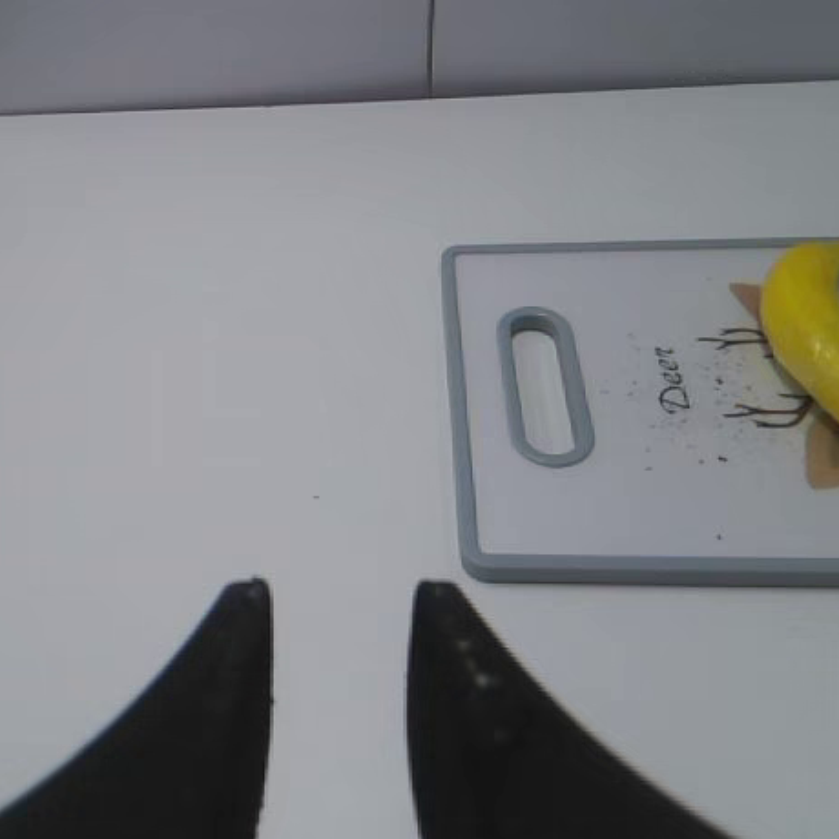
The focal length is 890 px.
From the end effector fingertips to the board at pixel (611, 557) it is 29.8 centimeters.
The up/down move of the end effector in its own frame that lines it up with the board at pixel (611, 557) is 12.3 centimeters down.
